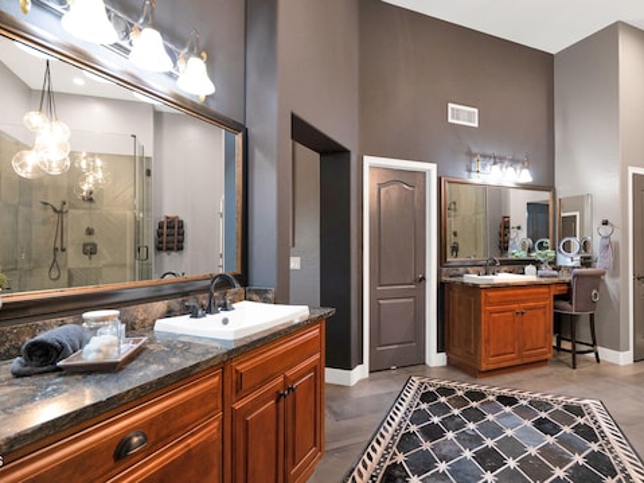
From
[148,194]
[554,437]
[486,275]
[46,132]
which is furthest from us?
[486,275]

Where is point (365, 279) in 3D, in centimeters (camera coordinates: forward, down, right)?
(355, 36, 43)

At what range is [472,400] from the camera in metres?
2.92

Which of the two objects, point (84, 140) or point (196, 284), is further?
point (196, 284)

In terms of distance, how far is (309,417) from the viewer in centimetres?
185

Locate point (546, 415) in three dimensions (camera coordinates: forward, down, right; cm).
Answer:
(261, 129, 167)

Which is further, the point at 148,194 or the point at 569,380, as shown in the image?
the point at 569,380

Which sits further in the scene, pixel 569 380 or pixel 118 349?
pixel 569 380

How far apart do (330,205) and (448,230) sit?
1.37 metres

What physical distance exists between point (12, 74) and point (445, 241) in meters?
3.51

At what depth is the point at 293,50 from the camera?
7.93 ft

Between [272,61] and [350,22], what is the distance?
151 cm

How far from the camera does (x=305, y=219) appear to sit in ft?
11.8

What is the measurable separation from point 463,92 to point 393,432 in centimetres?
354

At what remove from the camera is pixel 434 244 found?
3780 mm

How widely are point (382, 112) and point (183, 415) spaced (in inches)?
129

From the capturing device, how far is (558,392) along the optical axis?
3.01 meters

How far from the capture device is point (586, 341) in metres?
4.04

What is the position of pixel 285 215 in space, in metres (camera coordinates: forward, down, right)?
(2.33, -0.16, -0.22)

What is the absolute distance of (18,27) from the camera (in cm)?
129

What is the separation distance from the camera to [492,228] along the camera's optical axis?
4.09 m

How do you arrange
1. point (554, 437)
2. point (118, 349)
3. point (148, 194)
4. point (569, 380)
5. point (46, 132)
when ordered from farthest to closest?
point (569, 380) > point (554, 437) > point (148, 194) > point (46, 132) > point (118, 349)

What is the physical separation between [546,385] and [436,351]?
1040mm
